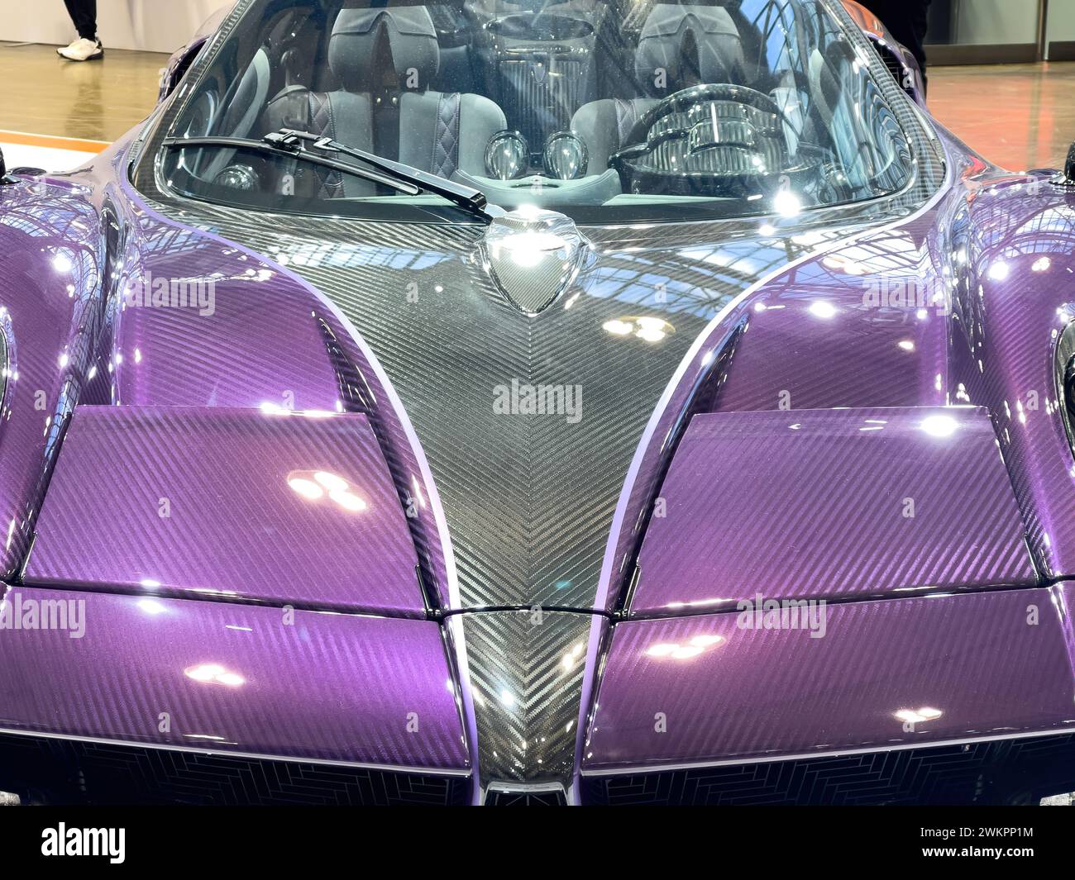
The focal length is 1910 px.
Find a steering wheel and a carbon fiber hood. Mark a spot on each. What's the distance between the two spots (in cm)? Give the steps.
Steering wheel: at (709, 145), depth ≈ 362.8 cm
Carbon fiber hood: at (519, 378), depth ≈ 292.3 cm
Offset across the image ≈ 58.3 cm
Depth offset = 362.8 - 292.3 = 70.5 cm
Straight-line distance = sqrt(offset across the image^2 + depth offset^2) = sqrt(58.3^2 + 70.5^2) = 91.5 cm
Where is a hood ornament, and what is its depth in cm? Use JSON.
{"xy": [532, 257], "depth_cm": 312.6}
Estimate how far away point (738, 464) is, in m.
2.779
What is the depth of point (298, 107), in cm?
378.2
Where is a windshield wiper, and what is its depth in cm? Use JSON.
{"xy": [337, 164], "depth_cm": 342.2}
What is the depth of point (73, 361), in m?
2.992
